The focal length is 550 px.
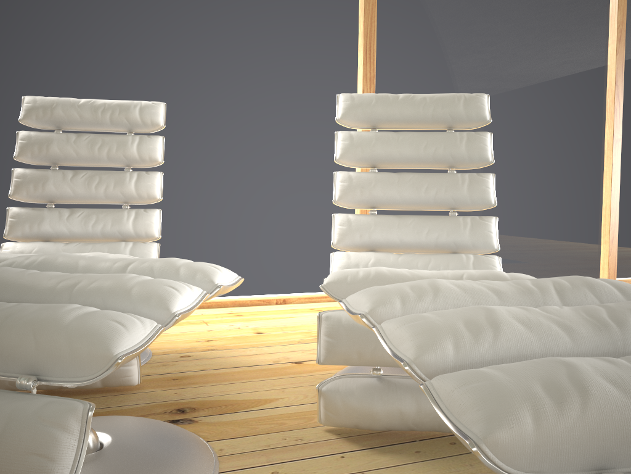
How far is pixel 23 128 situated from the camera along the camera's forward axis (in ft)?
8.17

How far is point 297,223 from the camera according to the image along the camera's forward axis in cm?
297

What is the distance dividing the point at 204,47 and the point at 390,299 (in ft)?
7.43

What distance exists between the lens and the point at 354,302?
34.6 inches

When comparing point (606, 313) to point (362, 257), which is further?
point (362, 257)

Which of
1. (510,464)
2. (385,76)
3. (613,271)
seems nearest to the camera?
(510,464)

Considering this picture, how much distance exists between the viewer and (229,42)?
2.80 m

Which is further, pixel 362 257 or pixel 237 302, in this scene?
pixel 237 302

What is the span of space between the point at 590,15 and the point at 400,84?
5.01 ft

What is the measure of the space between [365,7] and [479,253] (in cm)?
177

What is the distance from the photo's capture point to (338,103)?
206 centimetres

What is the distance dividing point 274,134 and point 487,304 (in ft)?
7.14

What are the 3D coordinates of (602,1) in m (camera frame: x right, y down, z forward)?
(1.92, -1.46, 3.65)

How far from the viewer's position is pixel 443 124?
2.01 m

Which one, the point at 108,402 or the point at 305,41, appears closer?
the point at 108,402

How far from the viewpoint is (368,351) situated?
48.8 inches

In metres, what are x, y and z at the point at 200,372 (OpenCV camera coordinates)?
(-0.37, 0.49, 1.77)

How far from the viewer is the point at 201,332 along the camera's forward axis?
230 centimetres

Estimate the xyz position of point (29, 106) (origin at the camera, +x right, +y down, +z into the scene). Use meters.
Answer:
(-1.14, -0.45, 2.18)

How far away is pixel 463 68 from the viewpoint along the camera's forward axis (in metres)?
3.30

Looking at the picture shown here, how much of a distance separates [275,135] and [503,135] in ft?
4.88

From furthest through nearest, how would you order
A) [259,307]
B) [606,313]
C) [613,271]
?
1. [613,271]
2. [259,307]
3. [606,313]

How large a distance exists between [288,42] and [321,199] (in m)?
0.85
